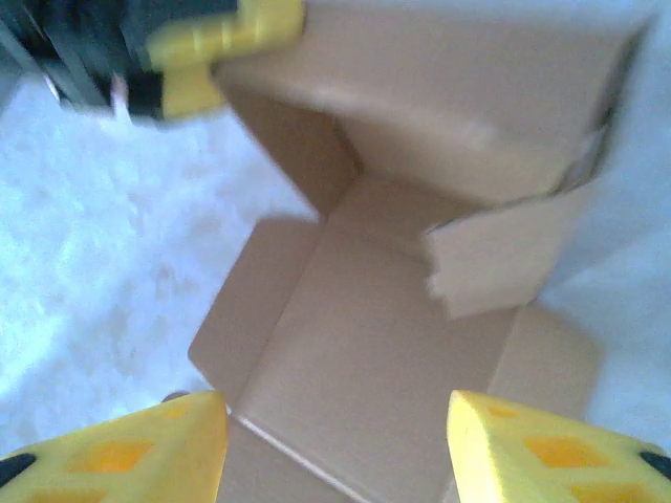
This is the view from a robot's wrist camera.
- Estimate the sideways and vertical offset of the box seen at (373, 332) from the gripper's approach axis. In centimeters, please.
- Right: 2.5 cm, then down: 9.0 cm
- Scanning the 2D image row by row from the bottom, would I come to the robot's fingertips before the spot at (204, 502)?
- No
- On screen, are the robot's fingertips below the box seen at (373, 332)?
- Yes
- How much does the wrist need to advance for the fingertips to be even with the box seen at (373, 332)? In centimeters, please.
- 15.3 cm
